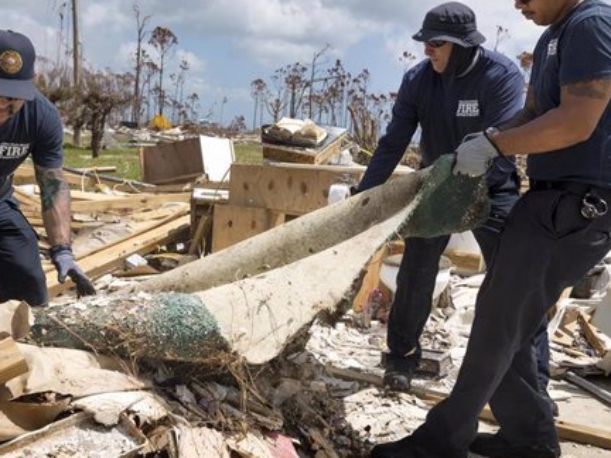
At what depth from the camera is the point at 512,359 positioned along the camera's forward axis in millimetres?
2847

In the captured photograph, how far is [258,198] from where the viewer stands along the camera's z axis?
629 cm

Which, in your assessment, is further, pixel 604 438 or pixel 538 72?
pixel 604 438

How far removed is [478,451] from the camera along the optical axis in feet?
10.1

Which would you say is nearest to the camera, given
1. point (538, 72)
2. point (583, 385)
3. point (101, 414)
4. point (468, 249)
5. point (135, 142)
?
point (101, 414)

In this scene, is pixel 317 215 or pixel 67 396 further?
pixel 317 215

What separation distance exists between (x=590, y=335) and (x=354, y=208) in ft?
8.38

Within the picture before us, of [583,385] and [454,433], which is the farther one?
[583,385]

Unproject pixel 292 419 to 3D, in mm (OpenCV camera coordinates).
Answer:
(-52, 743, 2885)

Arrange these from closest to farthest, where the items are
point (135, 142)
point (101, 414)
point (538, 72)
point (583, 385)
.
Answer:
point (101, 414)
point (538, 72)
point (583, 385)
point (135, 142)

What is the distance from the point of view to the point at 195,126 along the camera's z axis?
2912 cm

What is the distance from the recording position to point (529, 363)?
9.78ft

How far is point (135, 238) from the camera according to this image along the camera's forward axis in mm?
6803

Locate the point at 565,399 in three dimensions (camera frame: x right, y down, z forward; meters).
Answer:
(1.41, 0.93, 3.99)

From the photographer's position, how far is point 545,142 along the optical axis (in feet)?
7.97

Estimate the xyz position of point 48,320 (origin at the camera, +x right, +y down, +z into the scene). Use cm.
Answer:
(-89, 32, 258)

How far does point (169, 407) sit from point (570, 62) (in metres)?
1.73

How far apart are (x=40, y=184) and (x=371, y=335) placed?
227 centimetres

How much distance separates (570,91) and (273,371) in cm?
154

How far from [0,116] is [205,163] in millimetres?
5988

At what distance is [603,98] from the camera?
2.37m

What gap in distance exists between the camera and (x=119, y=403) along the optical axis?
7.52ft

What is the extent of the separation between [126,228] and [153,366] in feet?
16.2
